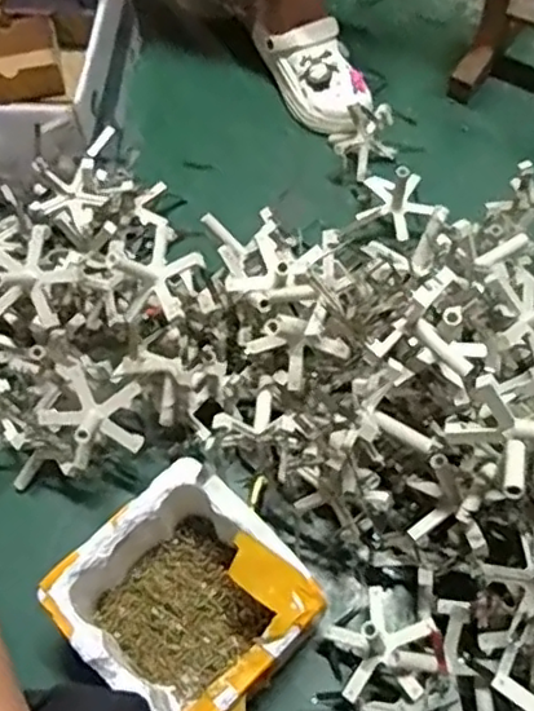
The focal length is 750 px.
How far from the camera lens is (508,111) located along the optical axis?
3.677ft

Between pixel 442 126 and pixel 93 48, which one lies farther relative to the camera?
pixel 442 126

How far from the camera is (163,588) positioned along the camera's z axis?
76.6 centimetres

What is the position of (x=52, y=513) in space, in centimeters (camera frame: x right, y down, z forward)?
(-23.9, 17.7, 83.4)

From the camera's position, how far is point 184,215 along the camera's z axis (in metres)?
1.04

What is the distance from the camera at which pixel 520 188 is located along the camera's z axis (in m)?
0.90

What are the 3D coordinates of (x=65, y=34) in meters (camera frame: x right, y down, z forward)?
(-0.289, -0.459, 1.082)

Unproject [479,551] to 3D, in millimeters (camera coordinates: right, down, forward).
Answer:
(197, 182, 696)

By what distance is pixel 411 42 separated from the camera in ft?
3.92

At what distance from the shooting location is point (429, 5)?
1.22 metres

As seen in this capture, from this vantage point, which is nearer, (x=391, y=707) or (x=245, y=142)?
(x=391, y=707)

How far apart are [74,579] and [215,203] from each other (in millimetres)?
599

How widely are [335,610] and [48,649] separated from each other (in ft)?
0.97

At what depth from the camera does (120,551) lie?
2.402ft

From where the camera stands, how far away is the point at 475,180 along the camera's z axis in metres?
1.10

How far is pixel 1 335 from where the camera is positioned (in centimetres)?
92.4

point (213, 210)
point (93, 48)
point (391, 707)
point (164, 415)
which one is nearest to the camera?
point (391, 707)

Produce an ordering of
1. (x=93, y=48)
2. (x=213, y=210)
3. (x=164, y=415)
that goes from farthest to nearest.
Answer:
(x=213, y=210) → (x=93, y=48) → (x=164, y=415)

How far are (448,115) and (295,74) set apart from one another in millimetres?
236

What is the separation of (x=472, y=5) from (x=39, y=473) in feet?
3.21

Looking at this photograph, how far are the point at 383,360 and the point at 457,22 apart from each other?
78.9 cm

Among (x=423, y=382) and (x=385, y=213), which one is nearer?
(x=423, y=382)

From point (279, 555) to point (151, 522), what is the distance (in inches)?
5.37
